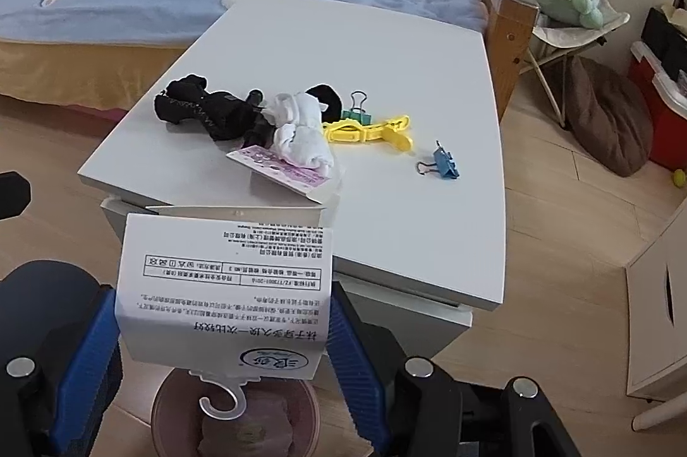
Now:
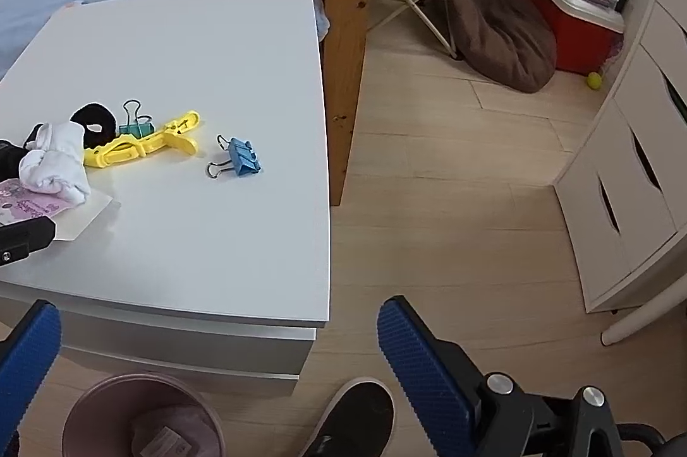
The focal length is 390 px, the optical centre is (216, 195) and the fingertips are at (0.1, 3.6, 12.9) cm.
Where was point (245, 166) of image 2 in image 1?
[450, 171]
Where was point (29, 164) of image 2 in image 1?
[286, 138]
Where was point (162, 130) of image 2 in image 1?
[383, 124]
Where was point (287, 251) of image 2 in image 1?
[476, 243]
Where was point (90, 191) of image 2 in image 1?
[333, 168]
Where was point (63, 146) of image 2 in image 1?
[312, 122]
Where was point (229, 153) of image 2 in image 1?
[434, 157]
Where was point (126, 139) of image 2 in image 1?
[351, 123]
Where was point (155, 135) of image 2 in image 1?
[377, 126]
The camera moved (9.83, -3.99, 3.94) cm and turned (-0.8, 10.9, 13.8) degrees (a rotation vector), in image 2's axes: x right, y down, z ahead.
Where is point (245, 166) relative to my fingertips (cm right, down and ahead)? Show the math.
In image 1: (450, 171)
Lens distortion: too large to triangulate
Depth ≈ 24.8 cm
Right of the camera = (x − centre x) × depth / focal length = (245 − 216) × 24.8 / 390 = 1.8 cm
Down from the camera = (y − centre y) × depth / focal length = (166 − 195) × 24.8 / 390 = -1.8 cm
From the fingertips = (right, down, depth) − fingertips = (1.8, -1.8, 24.8) − (0.1, 3.6, 12.9) = (1.7, -5.4, 11.9) cm
Is that point where the fingertips would close? no
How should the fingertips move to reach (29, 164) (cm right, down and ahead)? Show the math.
In image 1: (286, 138)
Lens distortion: too large to triangulate
Depth ≈ 22.7 cm
Right of the camera ≈ -11.9 cm
Down from the camera ≈ -2.0 cm
From the fingertips = (right, down, depth) − fingertips = (-11.9, -2.0, 22.7) − (0.1, 3.6, 12.9) = (-12.0, -5.6, 9.8) cm
Is that point where the fingertips would close? no
